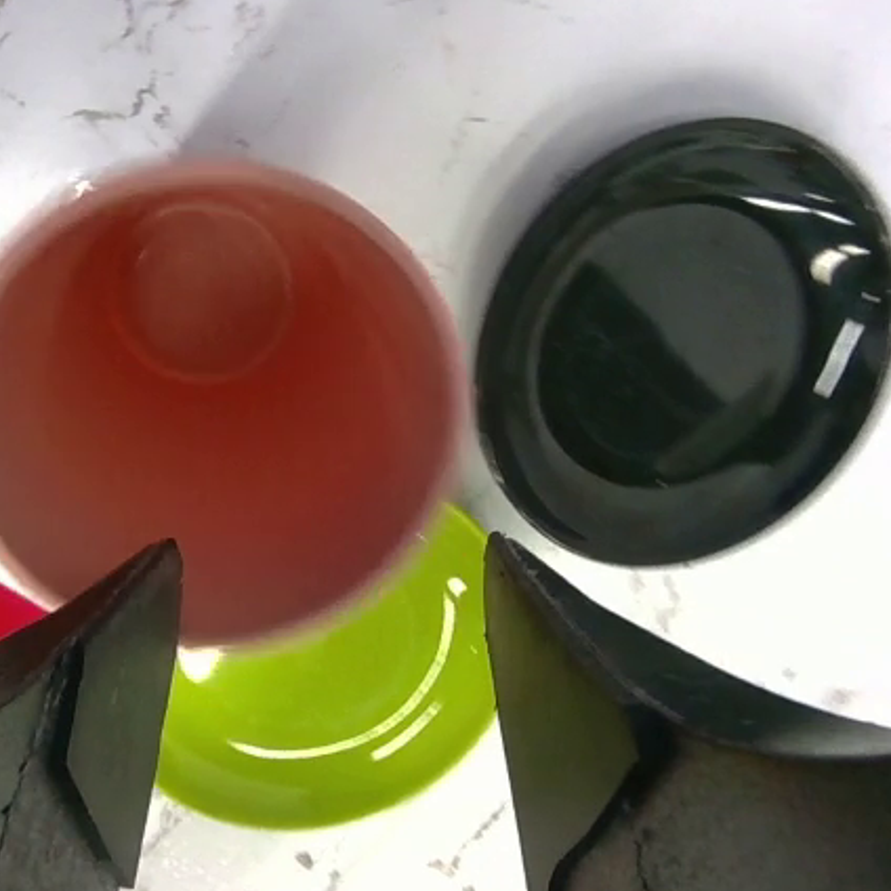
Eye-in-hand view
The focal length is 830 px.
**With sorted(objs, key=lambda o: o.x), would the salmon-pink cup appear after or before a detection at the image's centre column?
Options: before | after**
before

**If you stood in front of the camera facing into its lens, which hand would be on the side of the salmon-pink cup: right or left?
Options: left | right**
right

